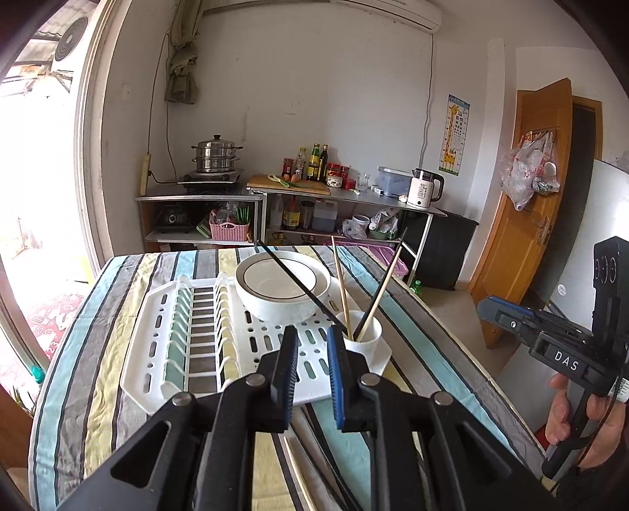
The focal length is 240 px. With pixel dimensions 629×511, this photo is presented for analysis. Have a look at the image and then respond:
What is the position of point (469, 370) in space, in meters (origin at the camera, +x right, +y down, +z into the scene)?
(0.282, 0.179, 0.335)

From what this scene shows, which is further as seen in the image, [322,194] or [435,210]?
[435,210]

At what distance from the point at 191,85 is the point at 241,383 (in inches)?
71.20

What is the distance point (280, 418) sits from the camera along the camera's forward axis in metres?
0.065

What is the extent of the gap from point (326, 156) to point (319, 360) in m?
1.488

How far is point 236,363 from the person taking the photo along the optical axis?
288mm

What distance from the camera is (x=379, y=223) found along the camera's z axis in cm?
163.6

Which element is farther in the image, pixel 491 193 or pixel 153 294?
pixel 491 193

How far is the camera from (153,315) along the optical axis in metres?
0.351

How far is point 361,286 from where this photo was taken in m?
0.534

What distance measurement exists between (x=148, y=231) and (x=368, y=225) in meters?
1.464

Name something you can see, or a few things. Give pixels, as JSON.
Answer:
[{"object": "striped cloth", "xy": [90, 393]}]

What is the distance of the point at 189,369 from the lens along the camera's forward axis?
0.281m

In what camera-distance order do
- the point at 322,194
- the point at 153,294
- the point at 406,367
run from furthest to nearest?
the point at 322,194 > the point at 153,294 > the point at 406,367

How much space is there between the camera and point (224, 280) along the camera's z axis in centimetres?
45.5

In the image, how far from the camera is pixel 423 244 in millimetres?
1441

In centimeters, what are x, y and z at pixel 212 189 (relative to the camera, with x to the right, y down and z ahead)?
(-51.6, -42.4, 114.4)

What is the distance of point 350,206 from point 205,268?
139.2cm
